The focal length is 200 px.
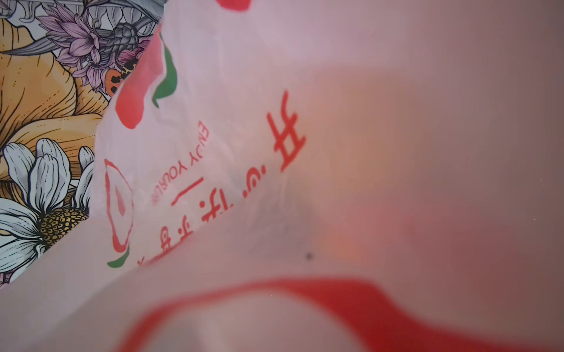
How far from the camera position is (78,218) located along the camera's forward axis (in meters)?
0.392

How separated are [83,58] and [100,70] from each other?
0.024 metres

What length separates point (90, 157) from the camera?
385 millimetres

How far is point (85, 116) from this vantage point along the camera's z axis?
366mm

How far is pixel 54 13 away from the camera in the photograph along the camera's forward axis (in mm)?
314

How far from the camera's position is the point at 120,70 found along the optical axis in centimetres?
38.8

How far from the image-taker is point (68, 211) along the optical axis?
1.242 feet

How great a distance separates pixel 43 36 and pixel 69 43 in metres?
0.028

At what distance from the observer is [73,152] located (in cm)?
36.5

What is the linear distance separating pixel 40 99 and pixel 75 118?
0.044m

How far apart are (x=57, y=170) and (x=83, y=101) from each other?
12.5cm

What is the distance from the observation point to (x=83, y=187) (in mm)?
388

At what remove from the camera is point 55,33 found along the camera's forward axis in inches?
12.56

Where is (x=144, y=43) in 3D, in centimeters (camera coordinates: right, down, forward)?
(-27.1, -27.7, 40.7)

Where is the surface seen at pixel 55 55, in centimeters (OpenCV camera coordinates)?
(-36.0, -20.2, 32.5)

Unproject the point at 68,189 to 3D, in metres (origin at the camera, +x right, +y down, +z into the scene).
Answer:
(-0.391, 0.003, 0.372)
